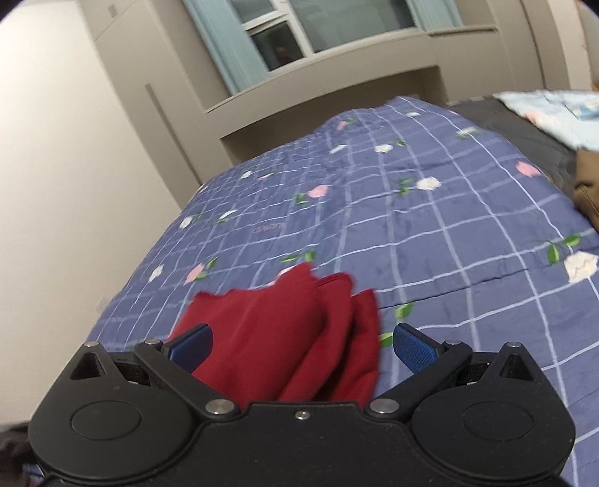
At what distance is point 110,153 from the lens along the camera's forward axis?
1.358 metres

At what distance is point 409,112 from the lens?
77.0cm

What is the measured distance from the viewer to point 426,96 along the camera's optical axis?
53.36 inches

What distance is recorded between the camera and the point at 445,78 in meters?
1.162

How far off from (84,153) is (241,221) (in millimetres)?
1353

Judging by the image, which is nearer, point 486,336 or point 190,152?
point 486,336

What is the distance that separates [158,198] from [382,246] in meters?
1.809

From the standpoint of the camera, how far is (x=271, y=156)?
1018 mm

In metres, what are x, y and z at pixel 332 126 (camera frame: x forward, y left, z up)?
(0.960, -0.110, 0.491)

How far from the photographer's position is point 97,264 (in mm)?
1203

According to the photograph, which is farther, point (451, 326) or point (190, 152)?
point (190, 152)

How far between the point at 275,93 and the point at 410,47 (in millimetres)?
804

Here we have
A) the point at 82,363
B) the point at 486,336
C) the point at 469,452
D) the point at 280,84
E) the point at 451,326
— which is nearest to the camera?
the point at 469,452

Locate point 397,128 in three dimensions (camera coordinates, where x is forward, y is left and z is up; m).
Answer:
(0.690, -0.262, 0.362)

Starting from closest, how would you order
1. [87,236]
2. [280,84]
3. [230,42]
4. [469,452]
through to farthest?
[469,452]
[87,236]
[280,84]
[230,42]

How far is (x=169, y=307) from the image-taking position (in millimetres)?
448

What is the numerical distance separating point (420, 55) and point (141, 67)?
5.531 ft

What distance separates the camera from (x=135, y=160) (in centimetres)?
155.1

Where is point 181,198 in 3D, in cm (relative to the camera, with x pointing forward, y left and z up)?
(185.7, 87.7, 42.9)

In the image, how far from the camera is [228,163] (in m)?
1.664

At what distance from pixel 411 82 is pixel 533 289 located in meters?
1.574

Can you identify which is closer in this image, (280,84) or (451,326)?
(451,326)

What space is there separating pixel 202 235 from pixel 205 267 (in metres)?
0.169
